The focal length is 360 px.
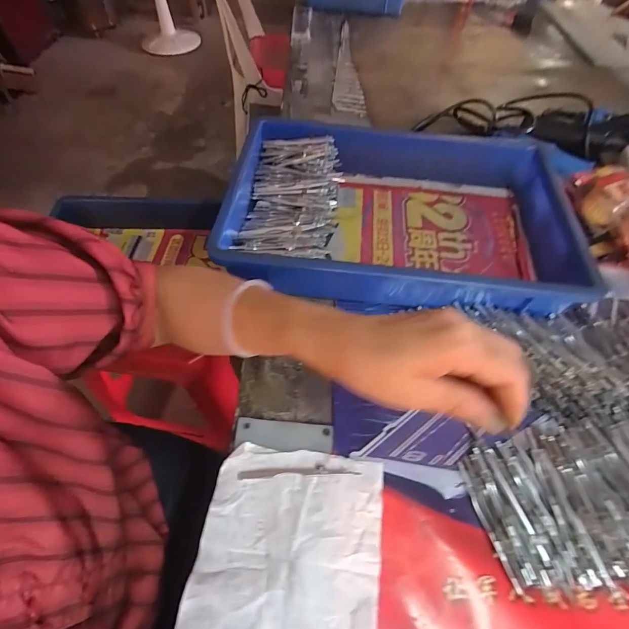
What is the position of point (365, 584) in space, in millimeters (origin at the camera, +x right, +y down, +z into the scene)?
(42, 220, 296)

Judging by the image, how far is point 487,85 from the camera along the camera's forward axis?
0.772 meters

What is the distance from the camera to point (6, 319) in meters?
0.211

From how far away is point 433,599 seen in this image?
0.970 feet

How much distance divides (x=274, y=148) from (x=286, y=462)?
44.2 cm

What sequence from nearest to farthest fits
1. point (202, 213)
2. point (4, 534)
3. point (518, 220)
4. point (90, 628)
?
point (4, 534) → point (90, 628) → point (518, 220) → point (202, 213)

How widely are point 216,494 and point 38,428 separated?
0.154 m

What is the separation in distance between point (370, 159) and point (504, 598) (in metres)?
0.556

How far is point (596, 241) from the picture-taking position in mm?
525

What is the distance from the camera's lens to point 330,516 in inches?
12.52

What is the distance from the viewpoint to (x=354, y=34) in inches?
38.51

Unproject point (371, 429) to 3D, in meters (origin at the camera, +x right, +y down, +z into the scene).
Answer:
(0.058, 0.116, 0.369)

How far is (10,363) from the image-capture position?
7.93 inches

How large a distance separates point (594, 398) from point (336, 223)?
1.209ft

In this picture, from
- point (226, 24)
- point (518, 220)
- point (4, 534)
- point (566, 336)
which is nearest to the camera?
point (4, 534)

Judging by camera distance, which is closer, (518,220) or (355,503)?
(355,503)

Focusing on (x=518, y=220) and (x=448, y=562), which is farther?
(x=518, y=220)

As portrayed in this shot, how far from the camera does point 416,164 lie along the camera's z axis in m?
0.574

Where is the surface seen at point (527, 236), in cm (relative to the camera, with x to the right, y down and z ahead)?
(32.4, -11.8, 55.2)

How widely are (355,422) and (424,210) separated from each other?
13.81 inches

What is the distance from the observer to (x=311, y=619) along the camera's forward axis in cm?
27.7

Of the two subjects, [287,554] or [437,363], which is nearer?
[437,363]

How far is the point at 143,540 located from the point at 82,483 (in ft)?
0.399
